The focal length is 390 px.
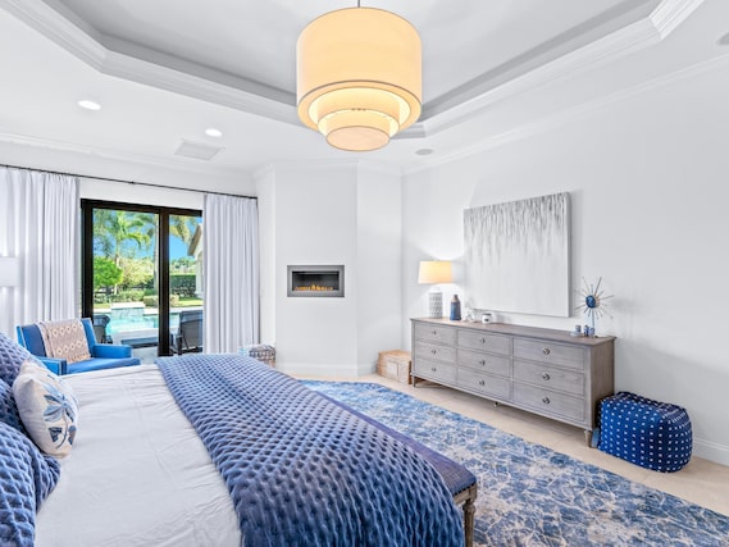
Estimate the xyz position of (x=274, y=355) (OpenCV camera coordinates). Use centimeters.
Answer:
(-114, 104, 492)

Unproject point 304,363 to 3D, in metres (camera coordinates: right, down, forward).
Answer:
(-0.76, 1.13, 4.92)

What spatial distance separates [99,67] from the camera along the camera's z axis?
270 centimetres

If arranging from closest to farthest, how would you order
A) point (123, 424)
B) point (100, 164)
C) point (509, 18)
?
point (123, 424), point (509, 18), point (100, 164)

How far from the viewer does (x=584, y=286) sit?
3.38 meters

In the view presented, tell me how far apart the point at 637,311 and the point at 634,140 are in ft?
4.38

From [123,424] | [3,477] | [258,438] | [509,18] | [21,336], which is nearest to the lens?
[3,477]

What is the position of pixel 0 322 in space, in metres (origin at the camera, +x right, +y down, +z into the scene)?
(-3.59, 0.48, 3.79)

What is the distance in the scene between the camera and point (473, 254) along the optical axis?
426 centimetres

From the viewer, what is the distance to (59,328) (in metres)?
3.46

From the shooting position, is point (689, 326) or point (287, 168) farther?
point (287, 168)

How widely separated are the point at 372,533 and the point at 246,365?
147 cm

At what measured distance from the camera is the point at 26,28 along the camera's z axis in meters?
2.24

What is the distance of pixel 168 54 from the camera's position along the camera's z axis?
9.74 feet

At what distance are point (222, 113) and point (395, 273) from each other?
2.77 m

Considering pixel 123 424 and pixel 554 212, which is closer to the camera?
pixel 123 424

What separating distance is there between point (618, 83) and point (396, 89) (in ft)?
7.25

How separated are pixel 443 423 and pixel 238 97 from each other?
327 centimetres

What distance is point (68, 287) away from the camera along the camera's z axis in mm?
4120

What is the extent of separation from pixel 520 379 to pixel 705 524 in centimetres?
145

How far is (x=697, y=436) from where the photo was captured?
2.75m

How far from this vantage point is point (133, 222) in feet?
15.6

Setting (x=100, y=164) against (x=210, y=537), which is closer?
(x=210, y=537)
